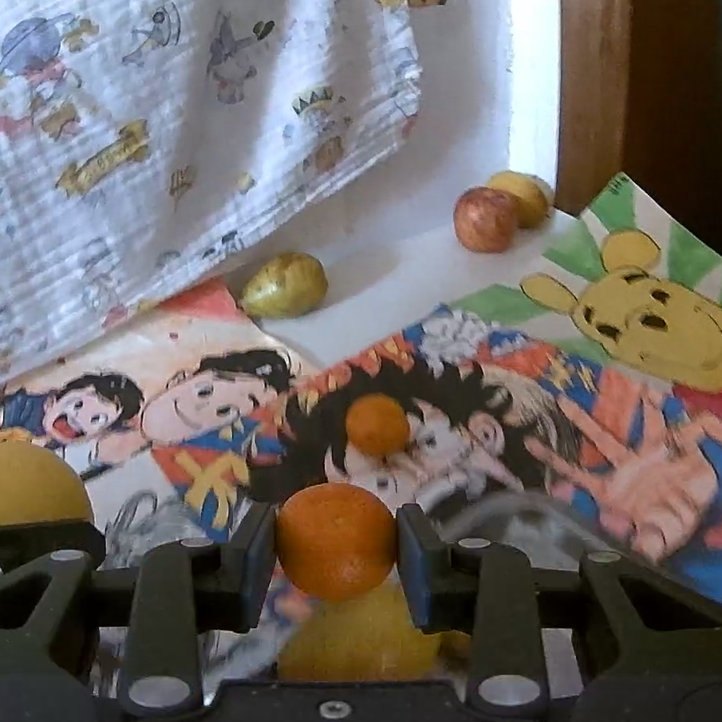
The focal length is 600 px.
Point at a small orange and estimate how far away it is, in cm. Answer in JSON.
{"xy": [337, 527], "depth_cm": 13.5}
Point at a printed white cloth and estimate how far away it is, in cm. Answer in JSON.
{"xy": [9, 66], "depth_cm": 29.5}
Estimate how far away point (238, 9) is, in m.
0.378
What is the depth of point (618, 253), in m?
0.507
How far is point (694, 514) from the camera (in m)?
0.276
